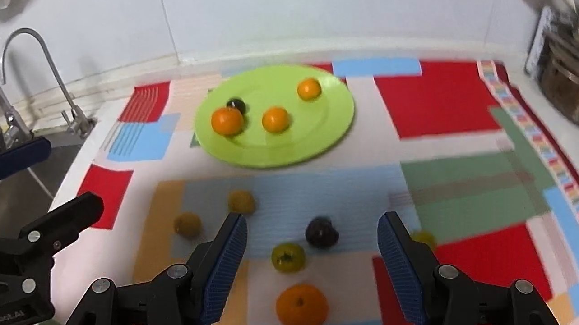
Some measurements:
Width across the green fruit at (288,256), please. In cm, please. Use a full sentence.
The estimated width of the green fruit at (288,256) is 2.9 cm.
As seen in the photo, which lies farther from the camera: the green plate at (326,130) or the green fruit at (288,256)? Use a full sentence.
Of the green plate at (326,130) and the green fruit at (288,256), the camera is farther from the green plate.
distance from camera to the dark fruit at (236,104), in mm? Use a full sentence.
The z-distance from the camera to the dark fruit at (236,104) is 368 mm.
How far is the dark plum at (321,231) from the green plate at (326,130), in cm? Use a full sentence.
In the real scene, the dark plum at (321,231) and the green plate at (326,130) are separated by 14.3 cm, point to point.
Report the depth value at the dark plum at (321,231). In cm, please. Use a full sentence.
The dark plum at (321,231) lies at roughly 23.0 cm from the camera.
